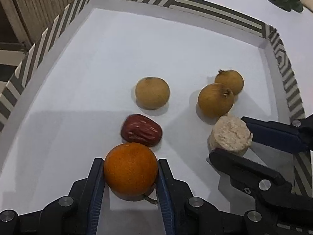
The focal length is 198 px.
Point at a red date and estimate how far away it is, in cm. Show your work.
Position in the image: (141, 129)
Opposite edges: (121, 125), (162, 135)
Span in the image = sqrt((162 - 121)^2 + (135 - 125)^2) = 42 px
True span: about 2.7 cm
Depth = focal length * true span / span in the image = 198 * 2.7 / 42 = 12.7 cm
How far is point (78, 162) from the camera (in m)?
0.131
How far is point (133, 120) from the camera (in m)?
0.126
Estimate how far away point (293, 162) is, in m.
0.113
